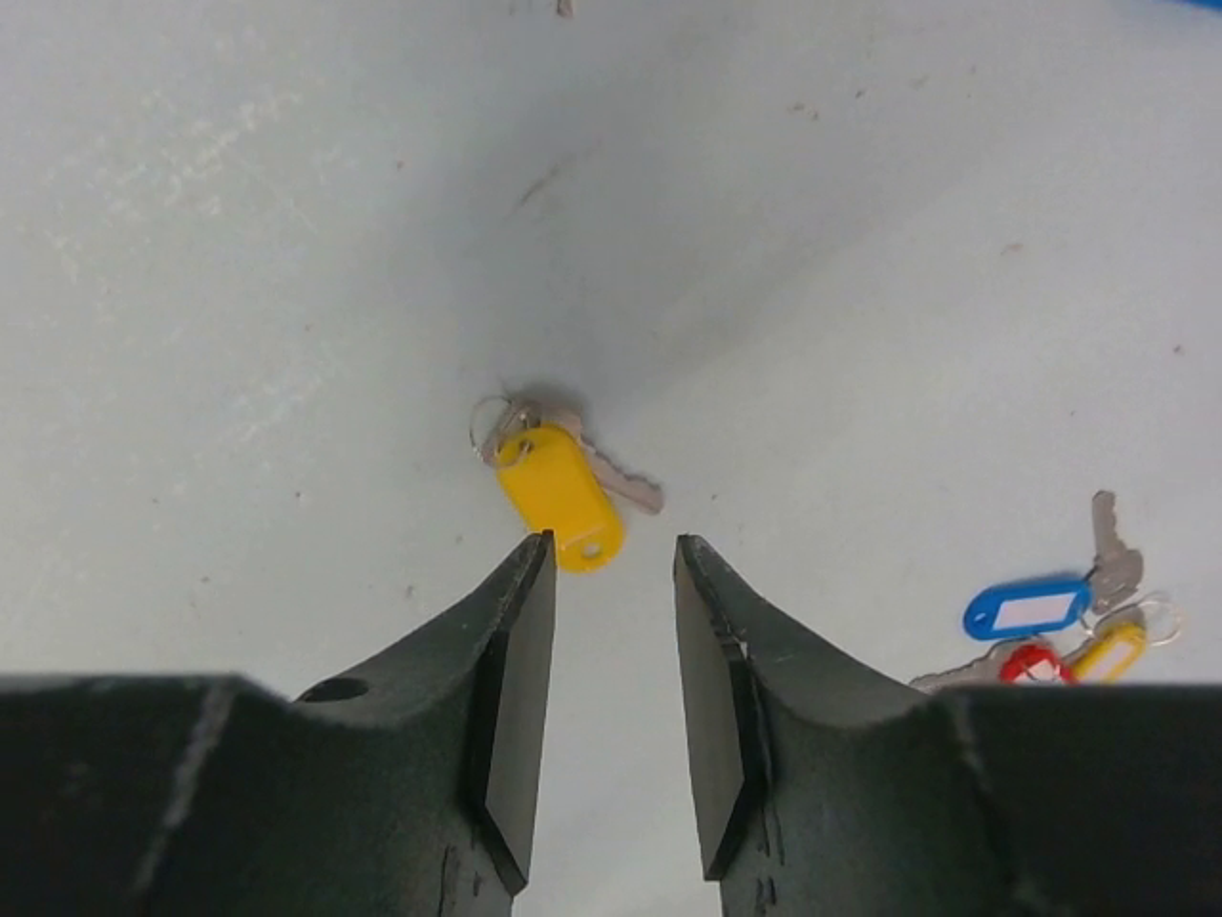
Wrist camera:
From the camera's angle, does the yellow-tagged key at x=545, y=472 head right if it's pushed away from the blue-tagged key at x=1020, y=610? no
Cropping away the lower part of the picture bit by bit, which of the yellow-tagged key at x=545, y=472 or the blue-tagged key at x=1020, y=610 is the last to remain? the yellow-tagged key
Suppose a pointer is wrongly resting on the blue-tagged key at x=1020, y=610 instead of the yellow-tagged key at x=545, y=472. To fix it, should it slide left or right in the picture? left
